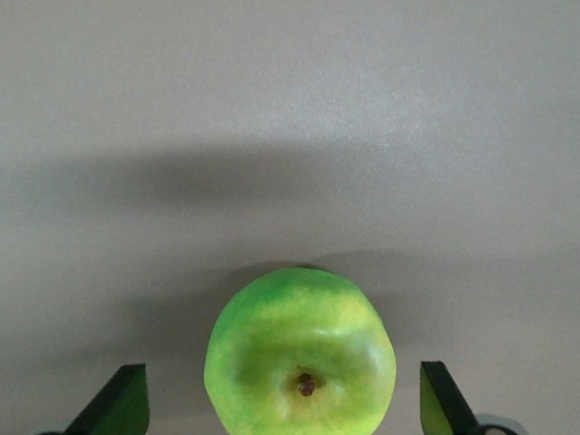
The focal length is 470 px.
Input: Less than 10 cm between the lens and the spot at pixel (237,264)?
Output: No.
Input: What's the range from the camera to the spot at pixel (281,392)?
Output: 18.6 cm or so.
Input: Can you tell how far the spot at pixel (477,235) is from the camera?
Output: About 24.2 cm from the camera.
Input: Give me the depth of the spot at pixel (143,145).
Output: Approximately 23.6 cm.
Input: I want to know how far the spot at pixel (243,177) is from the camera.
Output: About 23.8 cm.
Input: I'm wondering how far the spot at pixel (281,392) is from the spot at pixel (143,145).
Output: Best guess: 13.6 cm.
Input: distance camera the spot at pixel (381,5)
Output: The depth is 22.7 cm.
